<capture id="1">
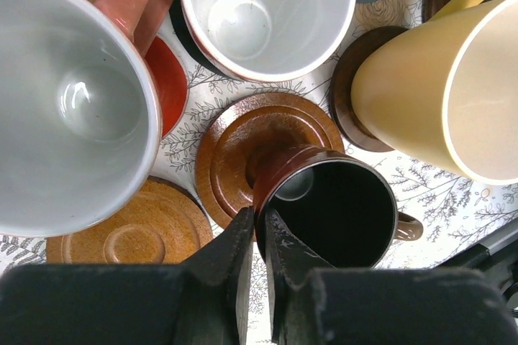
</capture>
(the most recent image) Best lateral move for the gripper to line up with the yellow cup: right.
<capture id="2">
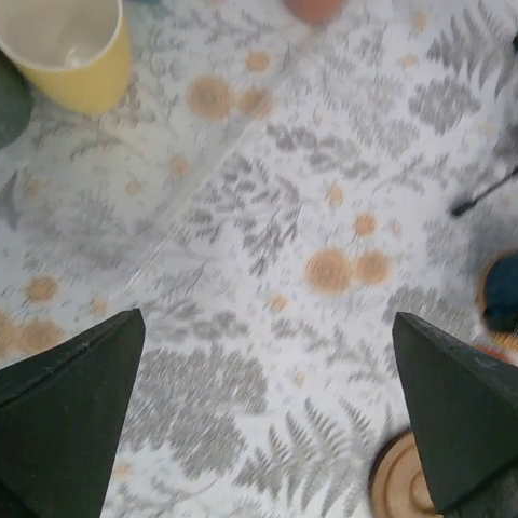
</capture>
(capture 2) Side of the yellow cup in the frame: left.
